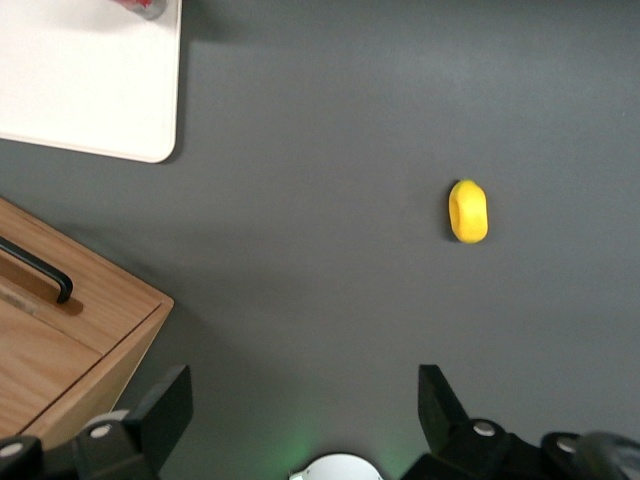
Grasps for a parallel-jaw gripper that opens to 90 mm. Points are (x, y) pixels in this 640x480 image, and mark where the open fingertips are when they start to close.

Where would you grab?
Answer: [[434, 219], [497, 202]]

